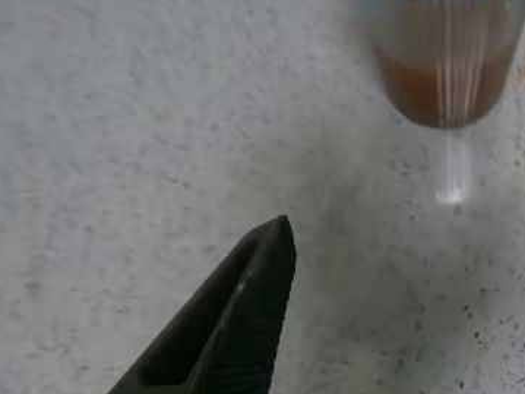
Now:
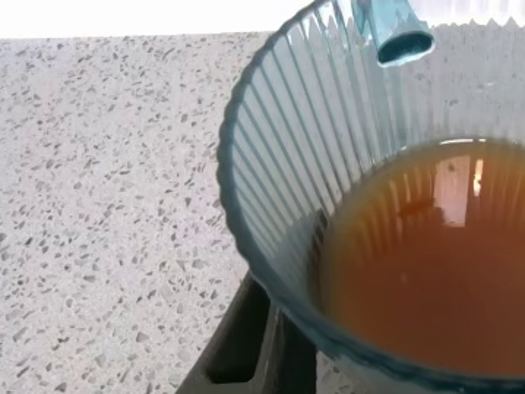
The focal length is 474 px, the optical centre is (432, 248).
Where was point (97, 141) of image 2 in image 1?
out of view
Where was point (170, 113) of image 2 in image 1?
out of view
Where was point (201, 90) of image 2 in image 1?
out of view
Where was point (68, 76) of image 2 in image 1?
out of view
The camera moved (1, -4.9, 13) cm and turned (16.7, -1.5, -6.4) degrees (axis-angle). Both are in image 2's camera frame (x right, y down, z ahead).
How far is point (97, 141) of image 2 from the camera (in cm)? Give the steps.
Match in image 1: out of view, so can't triangulate
Depth by eye ≈ 21.9 cm
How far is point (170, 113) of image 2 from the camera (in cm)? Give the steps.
Match in image 1: out of view, so can't triangulate
Depth by eye ≈ 22.8 cm
